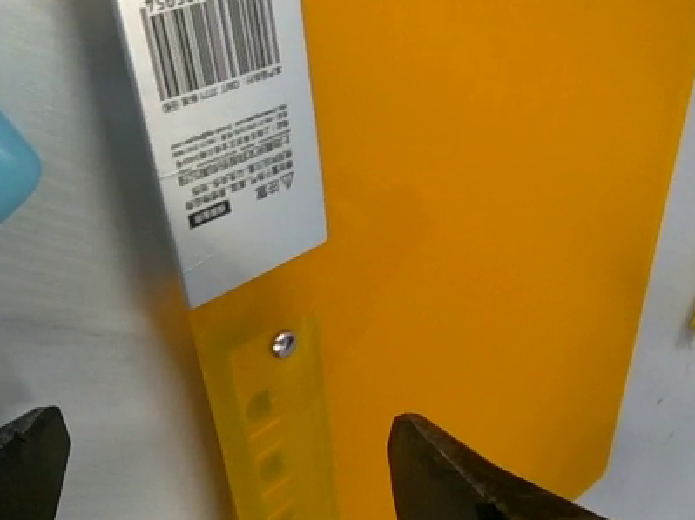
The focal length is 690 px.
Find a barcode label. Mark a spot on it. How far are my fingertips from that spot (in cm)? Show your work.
Where the fingertips would meet: pixel (223, 421), depth ~ 14.9 cm
Barcode label: pixel (213, 40), depth ~ 13.6 cm
Forward = object depth - fingertip depth = 13.6 - 14.9 = -1.3 cm
Right of the fingertips ~ -0.2 cm
Down from the fingertips ~ -7.7 cm
Straight-line distance = sqrt(forward**2 + right**2 + down**2) = sqrt((-1.3)**2 + (-0.2)**2 + (-7.7)**2) = 7.8 cm
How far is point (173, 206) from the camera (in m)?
0.144
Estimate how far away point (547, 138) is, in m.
0.229
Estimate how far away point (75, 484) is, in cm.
17.7
